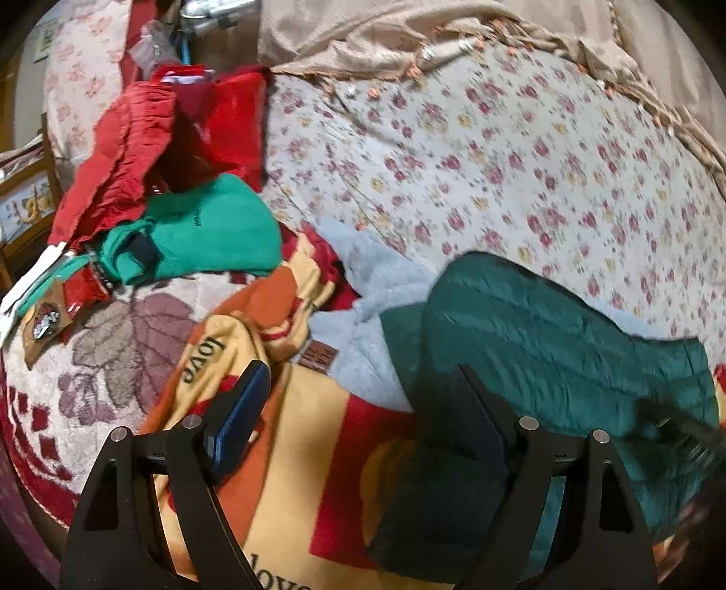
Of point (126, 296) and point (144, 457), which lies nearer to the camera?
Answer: point (144, 457)
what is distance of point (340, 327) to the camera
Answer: 33.7 cm
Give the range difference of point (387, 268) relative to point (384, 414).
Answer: 12.0 cm
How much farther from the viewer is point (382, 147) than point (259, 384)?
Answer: 35.3 cm
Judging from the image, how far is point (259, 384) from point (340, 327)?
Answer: 24.0 cm
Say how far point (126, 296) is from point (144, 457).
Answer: 24.4 cm
